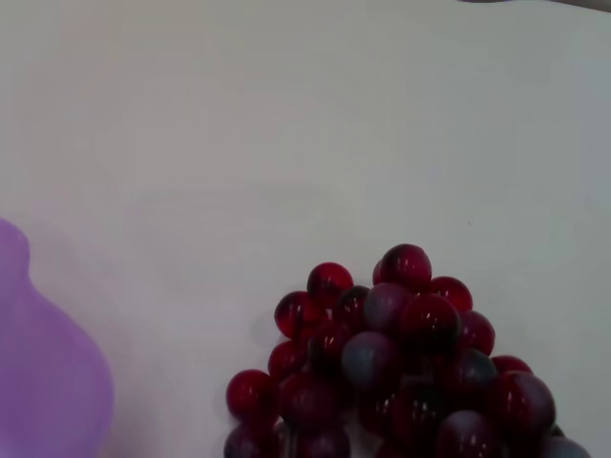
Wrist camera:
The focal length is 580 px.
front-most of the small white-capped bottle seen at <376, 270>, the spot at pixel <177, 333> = Small white-capped bottle not visible.
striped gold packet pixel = No striped gold packet in this image.
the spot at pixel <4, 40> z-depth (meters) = 0.381
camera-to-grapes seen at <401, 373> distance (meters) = 0.186
